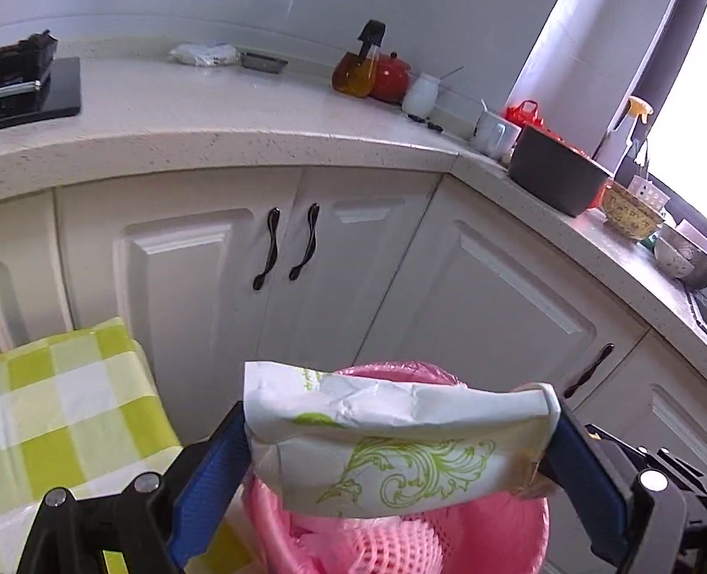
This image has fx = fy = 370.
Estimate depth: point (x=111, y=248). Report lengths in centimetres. 32.4 centimetres
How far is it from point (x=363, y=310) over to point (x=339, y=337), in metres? 0.079 metres
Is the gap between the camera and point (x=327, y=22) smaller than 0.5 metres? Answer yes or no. no
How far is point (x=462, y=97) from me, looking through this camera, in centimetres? 78.1 centimetres
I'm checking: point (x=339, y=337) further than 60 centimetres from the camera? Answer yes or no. yes
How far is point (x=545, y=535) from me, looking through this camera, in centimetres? 21.4 centimetres
